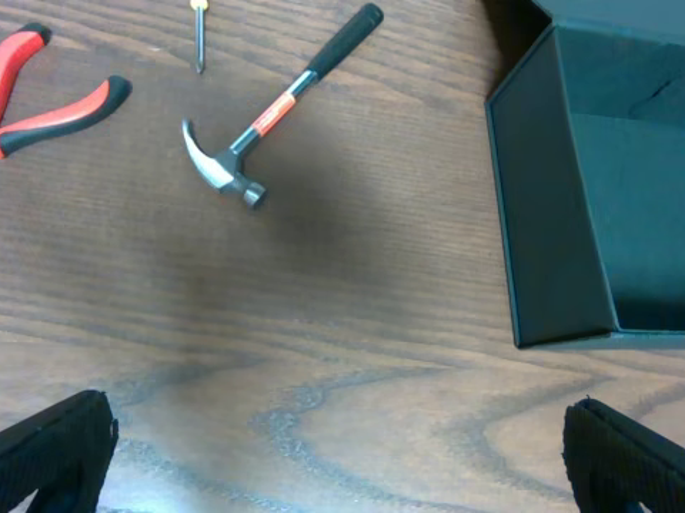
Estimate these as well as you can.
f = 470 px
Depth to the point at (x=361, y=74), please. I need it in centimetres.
32.4
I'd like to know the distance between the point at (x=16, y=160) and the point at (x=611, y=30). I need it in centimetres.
35.3
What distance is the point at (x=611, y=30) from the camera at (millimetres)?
273
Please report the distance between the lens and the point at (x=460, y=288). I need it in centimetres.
29.3
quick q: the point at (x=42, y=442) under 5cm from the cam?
No.
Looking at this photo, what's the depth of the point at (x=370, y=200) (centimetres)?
29.7
